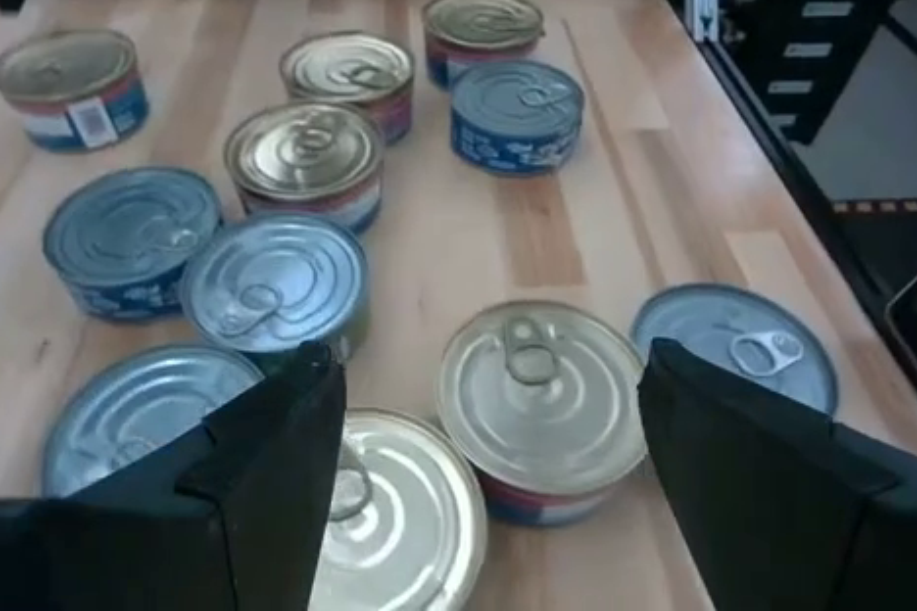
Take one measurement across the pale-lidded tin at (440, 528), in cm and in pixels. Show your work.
Physical size: about 4.4 cm
Edges: (359, 512), (487, 538)
Apparent size = sqrt((487 - 359)^2 + (538 - 512)^2) = 131 px
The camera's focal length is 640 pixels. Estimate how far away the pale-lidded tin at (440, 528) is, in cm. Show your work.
Depth = focal length * physical size / apparent size = 640 * 4.4 / 131 = 21.5 cm
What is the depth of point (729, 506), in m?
0.078
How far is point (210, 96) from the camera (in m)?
0.450
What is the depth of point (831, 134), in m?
1.913
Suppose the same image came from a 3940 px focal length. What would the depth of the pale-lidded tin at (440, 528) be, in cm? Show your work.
Depth = focal length * physical size / apparent size = 3940 * 4.4 / 131 = 132.3 cm
